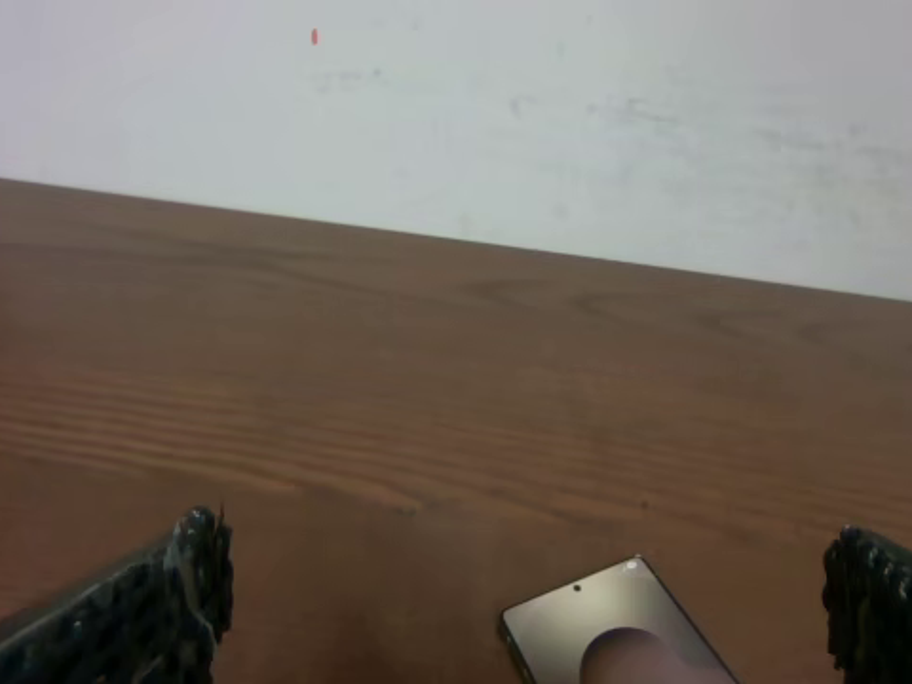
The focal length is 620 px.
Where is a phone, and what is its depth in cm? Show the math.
Location: (603, 633)
Edges: (500, 620), (690, 620)
Apparent size = 690 - 500 = 190 px
True size ≈ 8.3 cm
Depth = focal length * true size / apparent size = 620 * 8.3 / 190 = 27.1 cm
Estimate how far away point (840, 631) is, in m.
0.095
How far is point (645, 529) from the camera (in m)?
0.326
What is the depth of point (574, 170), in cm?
58.6
